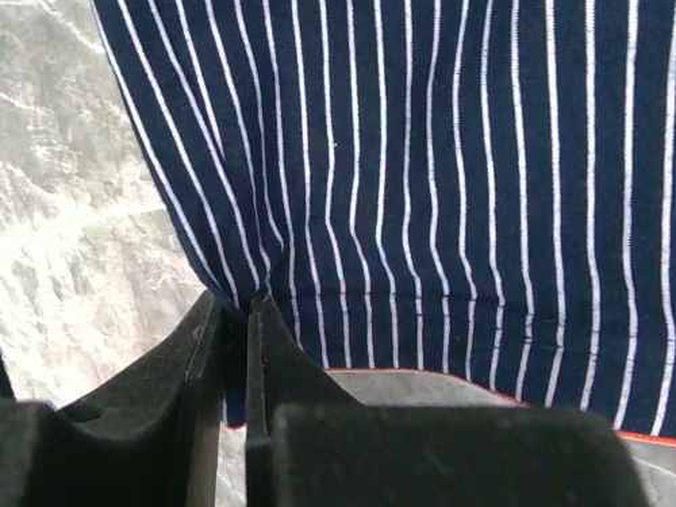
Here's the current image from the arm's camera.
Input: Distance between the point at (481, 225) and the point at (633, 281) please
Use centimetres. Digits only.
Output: 3.5
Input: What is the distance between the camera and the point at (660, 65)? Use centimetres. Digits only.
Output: 12.3
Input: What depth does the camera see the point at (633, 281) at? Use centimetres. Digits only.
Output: 14.1
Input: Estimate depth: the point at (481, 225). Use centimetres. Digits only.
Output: 14.5
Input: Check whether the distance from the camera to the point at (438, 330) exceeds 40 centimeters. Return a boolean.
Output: False
